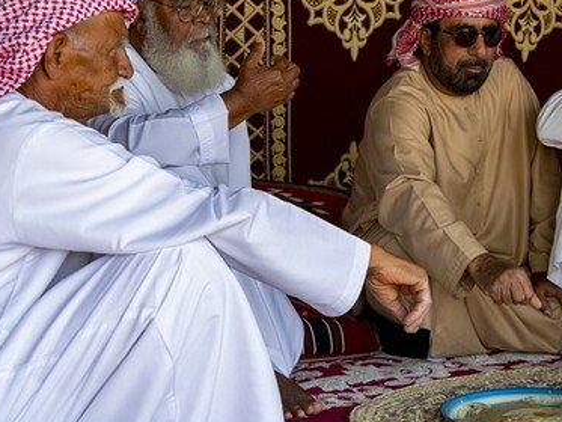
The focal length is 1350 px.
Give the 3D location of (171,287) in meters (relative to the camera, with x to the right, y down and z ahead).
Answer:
(-0.19, 0.13, 2.35)

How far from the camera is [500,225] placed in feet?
13.4

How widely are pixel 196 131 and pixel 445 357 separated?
1038 mm

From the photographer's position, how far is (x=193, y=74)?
3.88m

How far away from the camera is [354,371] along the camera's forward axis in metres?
3.72

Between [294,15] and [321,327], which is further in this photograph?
[294,15]

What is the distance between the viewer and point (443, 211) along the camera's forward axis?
3.72m

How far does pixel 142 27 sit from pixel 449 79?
2.98 feet

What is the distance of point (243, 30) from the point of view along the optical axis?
4.75 metres

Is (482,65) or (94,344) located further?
(482,65)

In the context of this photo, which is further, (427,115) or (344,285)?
(427,115)

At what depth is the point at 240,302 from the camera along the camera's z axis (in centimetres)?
240

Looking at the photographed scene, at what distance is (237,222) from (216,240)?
0.18ft

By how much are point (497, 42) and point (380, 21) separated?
3.02 feet

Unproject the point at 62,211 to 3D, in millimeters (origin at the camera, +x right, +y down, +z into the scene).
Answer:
(-353, 1, 2254)

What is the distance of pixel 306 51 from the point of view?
15.8 ft

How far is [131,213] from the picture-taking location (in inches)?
89.7

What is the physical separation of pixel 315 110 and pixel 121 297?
2.60 metres

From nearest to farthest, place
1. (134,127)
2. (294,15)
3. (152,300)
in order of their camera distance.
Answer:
(152,300) → (134,127) → (294,15)

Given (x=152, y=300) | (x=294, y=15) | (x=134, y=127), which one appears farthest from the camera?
(x=294, y=15)

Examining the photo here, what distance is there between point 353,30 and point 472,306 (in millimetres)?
1361

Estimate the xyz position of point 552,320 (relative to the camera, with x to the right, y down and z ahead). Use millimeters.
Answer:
(784, 317, 3866)

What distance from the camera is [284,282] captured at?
7.87ft
